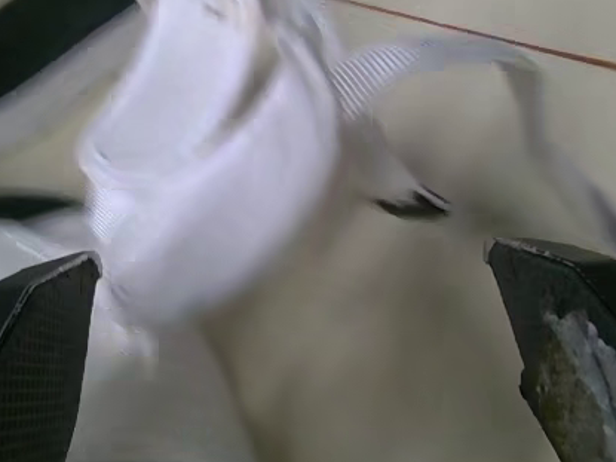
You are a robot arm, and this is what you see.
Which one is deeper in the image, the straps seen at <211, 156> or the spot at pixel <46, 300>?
the straps seen at <211, 156>
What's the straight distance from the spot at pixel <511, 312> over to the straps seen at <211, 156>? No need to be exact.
71mm
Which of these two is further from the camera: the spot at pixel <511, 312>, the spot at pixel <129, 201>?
the spot at pixel <129, 201>
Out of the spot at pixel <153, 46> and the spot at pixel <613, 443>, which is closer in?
the spot at pixel <613, 443>
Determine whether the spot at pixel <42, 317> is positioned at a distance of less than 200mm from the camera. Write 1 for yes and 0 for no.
1
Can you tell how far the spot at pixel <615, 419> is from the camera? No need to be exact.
72mm
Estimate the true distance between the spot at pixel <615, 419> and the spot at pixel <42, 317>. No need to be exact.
73mm
